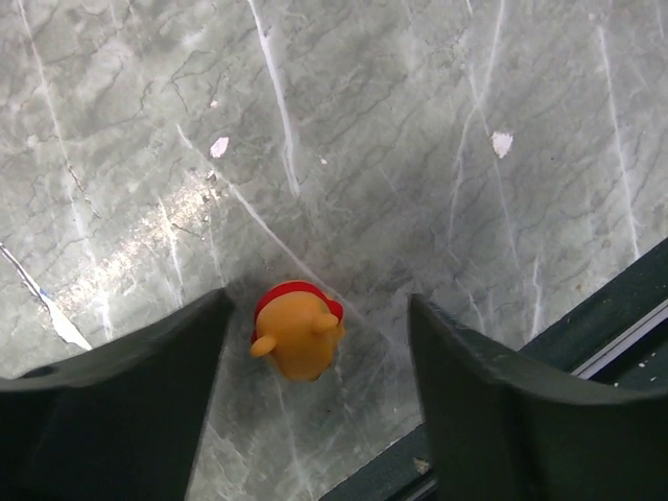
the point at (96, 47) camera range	14 cm
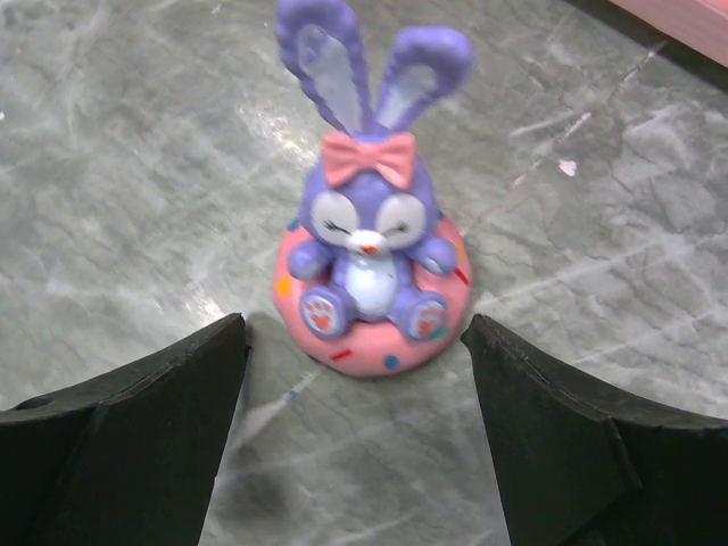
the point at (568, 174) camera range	16 cm
